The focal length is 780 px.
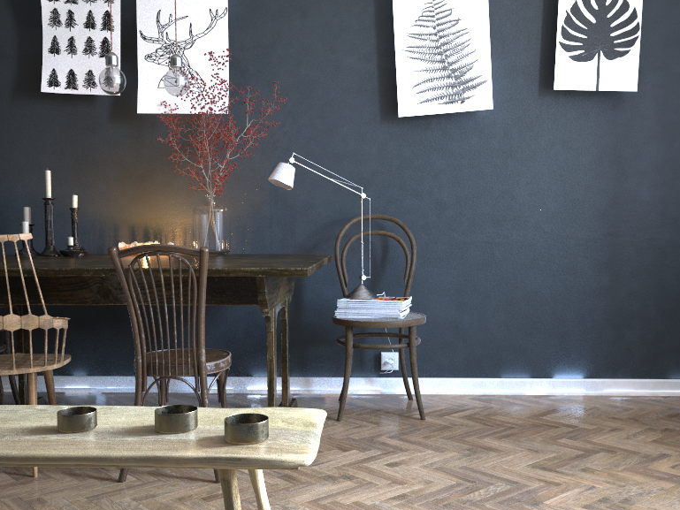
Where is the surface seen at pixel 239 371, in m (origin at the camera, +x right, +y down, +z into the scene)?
(-0.52, 0.61, 4.09)

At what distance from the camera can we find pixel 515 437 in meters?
3.19

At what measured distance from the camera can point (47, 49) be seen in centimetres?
399

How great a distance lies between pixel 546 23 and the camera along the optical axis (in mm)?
3899

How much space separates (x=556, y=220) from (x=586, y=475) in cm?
158

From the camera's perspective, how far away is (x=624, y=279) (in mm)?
3929

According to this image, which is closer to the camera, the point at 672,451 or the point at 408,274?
the point at 672,451

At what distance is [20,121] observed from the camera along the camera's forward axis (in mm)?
4116

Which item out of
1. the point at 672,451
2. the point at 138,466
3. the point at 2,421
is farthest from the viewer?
the point at 672,451

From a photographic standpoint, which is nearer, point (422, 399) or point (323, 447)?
point (323, 447)

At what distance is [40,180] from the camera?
4120 millimetres

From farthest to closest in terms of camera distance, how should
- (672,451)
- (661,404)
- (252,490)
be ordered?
1. (661,404)
2. (672,451)
3. (252,490)

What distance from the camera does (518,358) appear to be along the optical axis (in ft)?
13.1

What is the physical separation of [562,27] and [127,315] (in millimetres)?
2623

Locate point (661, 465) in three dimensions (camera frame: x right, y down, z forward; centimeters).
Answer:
(117, 77, 280)

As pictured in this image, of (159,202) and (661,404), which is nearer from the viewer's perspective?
(661,404)

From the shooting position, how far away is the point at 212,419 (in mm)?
1382

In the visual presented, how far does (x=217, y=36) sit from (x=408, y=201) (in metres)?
1.25

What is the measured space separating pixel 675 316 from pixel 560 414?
0.89 m

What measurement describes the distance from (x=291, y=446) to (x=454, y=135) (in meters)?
2.95

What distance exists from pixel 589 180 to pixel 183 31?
216 centimetres

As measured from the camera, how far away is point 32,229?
3.85 m

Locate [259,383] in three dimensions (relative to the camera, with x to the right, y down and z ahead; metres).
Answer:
(-0.42, 0.66, 4.06)
